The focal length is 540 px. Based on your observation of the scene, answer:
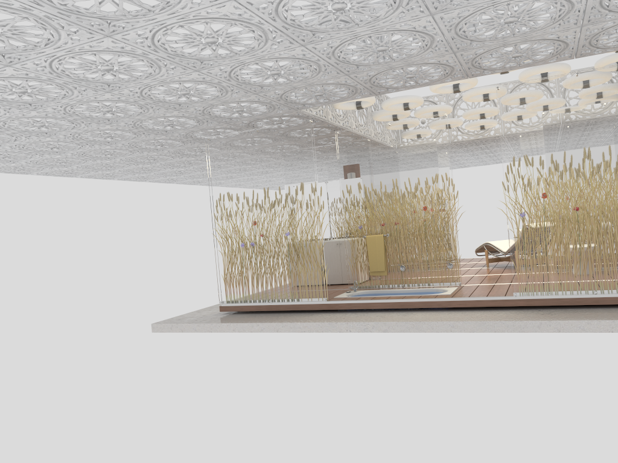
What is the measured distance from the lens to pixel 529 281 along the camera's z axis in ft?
21.4

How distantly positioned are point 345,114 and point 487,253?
3.81m

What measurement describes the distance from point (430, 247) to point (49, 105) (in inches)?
219

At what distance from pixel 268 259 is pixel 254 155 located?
1560 mm

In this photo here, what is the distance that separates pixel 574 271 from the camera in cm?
631

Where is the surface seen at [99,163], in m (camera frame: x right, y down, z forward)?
(-4.36, -1.43, 11.17)

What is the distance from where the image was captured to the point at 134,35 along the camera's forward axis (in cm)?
445

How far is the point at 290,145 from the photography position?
7.74 meters

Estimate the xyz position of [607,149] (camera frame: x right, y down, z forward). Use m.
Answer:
(3.41, -0.94, 6.12)

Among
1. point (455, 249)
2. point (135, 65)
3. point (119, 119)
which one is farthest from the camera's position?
point (455, 249)

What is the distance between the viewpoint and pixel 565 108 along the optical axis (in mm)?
6279

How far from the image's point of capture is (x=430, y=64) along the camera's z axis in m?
6.04

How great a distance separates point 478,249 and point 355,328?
4954 millimetres

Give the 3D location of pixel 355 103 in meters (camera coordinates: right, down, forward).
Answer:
(0.78, -2.14, 8.98)

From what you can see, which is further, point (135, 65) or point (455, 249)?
point (455, 249)

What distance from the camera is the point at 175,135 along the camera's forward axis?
29.2 feet

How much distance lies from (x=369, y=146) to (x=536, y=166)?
2821mm

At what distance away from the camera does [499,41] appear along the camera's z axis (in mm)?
5440

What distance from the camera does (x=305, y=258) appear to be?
7.72m

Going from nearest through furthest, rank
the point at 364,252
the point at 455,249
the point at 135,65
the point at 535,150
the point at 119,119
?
the point at 135,65 → the point at 535,150 → the point at 119,119 → the point at 455,249 → the point at 364,252

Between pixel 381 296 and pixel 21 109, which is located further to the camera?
pixel 381 296

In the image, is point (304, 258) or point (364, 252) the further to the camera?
point (364, 252)

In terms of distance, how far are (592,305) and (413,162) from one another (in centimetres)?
322
